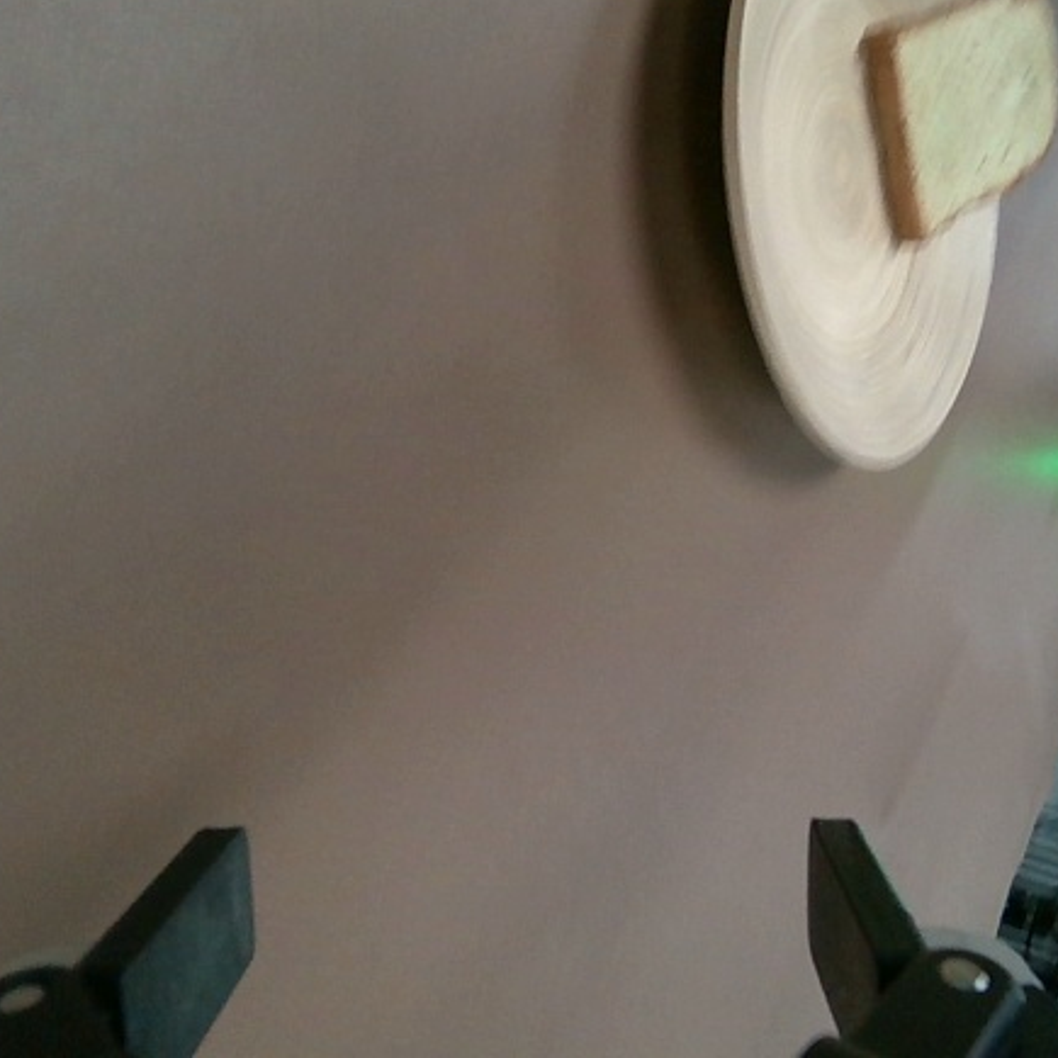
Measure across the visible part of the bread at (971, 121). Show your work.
True span ≈ 10.5 cm
Edges: (952, 5), (984, 197)
Apparent span = √((984 − 952)² + (197 − 5)²) = 195 px
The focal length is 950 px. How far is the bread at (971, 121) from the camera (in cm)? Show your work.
Distance from the camera = focal length × true span ÷ apparent span = 950 × 10.5 ÷ 195 = 51.2 cm
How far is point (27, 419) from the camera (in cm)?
22.3
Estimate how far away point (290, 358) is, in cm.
27.5
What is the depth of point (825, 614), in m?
0.548
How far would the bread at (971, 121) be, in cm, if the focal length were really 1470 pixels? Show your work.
Distance from the camera = focal length × true span ÷ apparent span = 1470 × 10.5 ÷ 195 = 79.2 cm
